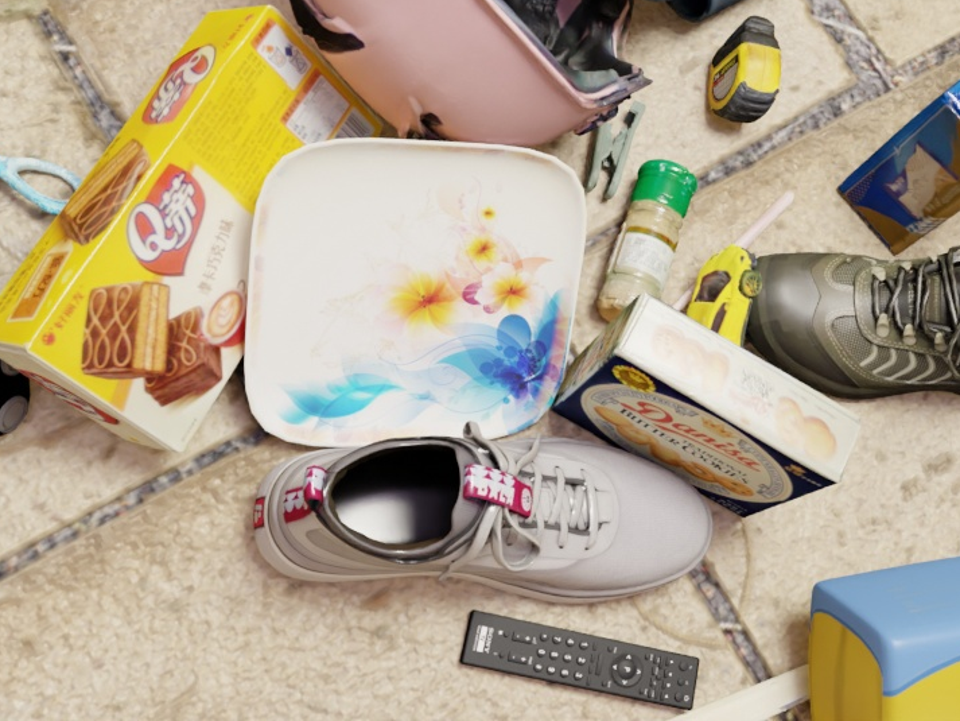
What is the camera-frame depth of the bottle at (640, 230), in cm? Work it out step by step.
Edge pixels: (662, 159), (610, 321)
Real size across the view: about 11.1 cm
Apparent size = sqrt((662 - 610)^2 + (321 - 159)^2) = 170 px
Focal length: about 1240 px
Depth = focal length * real size / apparent size = 1240 * 11.1 / 170 = 81.0 cm
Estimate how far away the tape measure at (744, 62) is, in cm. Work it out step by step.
Edge pixels: (748, 17), (748, 123)
Real size across the view: about 7.4 cm
Apparent size = 123 - 17 = 106 px
Depth = focal length * real size / apparent size = 1240 * 7.4 / 106 = 86.6 cm
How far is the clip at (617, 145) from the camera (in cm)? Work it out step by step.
Edge pixels: (637, 100), (603, 202)
Real size across the view: about 7.3 cm
Apparent size = sqrt((637 - 603)^2 + (202 - 100)^2) = 108 px
Depth = focal length * real size / apparent size = 1240 * 7.3 / 108 = 83.8 cm
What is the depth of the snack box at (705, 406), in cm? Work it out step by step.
Edge pixels: (589, 343), (834, 482)
Real size across the view: about 16.5 cm
Apparent size = sqrt((834 - 589)^2 + (482 - 343)^2) = 282 px
Depth = focal length * real size / apparent size = 1240 * 16.5 / 282 = 72.6 cm
